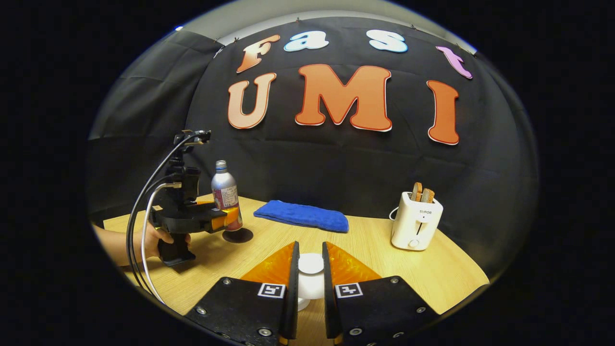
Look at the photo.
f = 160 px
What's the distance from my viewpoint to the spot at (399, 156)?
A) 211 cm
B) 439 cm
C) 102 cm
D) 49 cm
D) 49 cm
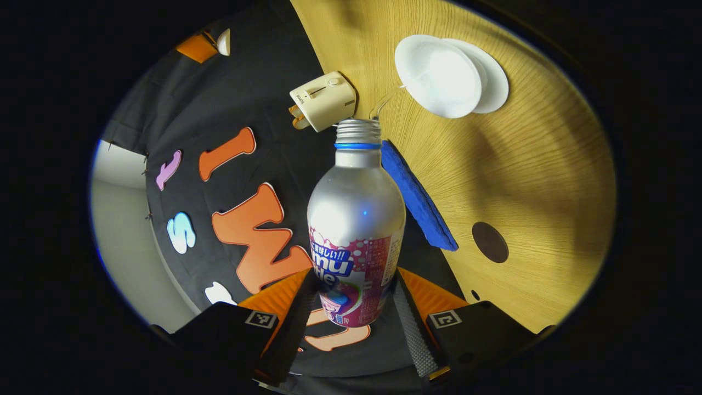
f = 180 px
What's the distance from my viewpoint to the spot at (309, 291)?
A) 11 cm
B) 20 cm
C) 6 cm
A) 11 cm
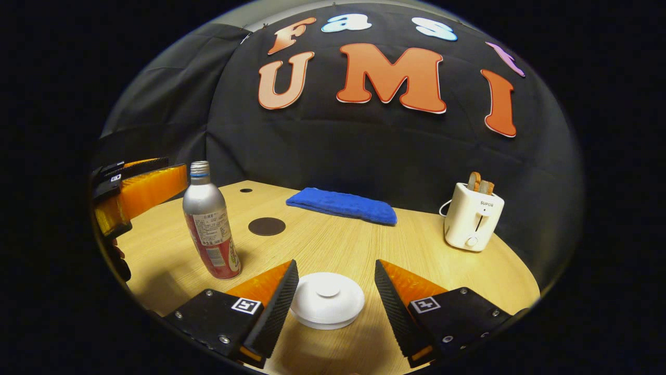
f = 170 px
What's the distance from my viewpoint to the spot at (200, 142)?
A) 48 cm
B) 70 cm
B) 70 cm
